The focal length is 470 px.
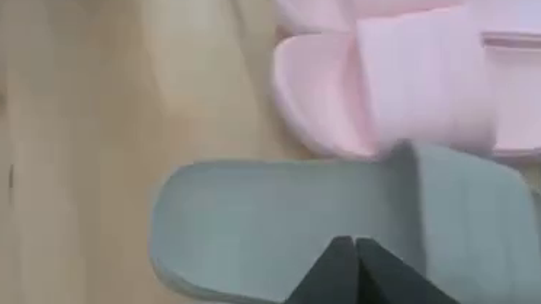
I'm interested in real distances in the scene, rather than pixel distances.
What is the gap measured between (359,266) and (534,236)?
0.584 ft

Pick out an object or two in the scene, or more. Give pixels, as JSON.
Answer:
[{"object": "grey-green slide", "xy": [383, 229]}]

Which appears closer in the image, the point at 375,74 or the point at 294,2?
the point at 375,74

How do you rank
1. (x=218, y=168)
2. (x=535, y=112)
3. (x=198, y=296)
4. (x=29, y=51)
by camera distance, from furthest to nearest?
(x=29, y=51) > (x=535, y=112) > (x=218, y=168) > (x=198, y=296)

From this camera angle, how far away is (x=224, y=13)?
1.833ft

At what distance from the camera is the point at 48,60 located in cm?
50.9

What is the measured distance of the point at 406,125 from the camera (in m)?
0.268

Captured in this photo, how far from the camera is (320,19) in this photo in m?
0.322

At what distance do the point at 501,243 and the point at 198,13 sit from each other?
440 mm

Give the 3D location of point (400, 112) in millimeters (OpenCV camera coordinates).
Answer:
(75, -22, 268)

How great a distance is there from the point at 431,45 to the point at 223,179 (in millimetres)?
142

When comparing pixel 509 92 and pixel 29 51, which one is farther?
pixel 29 51

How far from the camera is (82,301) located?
0.388m

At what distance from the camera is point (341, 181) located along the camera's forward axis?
10.45 inches

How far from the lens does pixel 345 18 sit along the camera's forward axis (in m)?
0.322

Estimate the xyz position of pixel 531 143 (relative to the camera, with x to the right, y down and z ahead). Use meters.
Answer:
(0.164, -0.006, 0.284)

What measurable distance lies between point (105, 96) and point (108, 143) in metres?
0.055

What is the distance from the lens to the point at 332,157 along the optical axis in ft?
0.942
